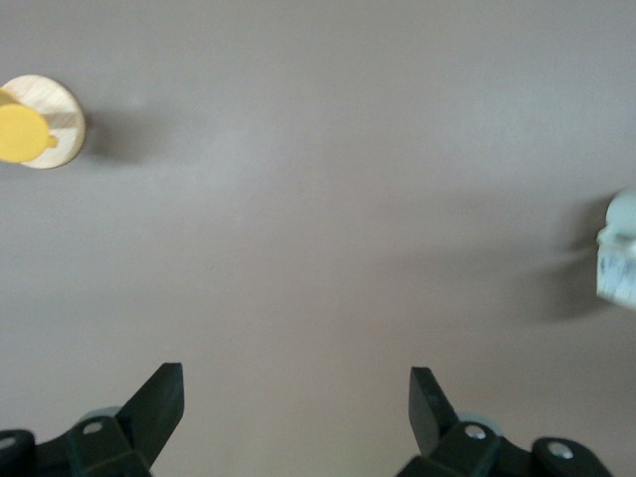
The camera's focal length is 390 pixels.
Q: Depth of the milk seen at [618, 273] from the viewer? Tell me briefly.
A: Maybe 54cm.
Q: how much further is the surface at [263, 45] than the surface at [111, 451] from the cam
Tell me briefly.
A: by 44cm
Q: For this image, determine the depth of the surface at [327, 75]. Answer in a sentence.
A: The camera is 54cm from the surface at [327, 75].
Q: Distance of the surface at [111, 451] relative to the milk seen at [618, 273]? Tell me briefly.
A: Somewhere around 65cm.
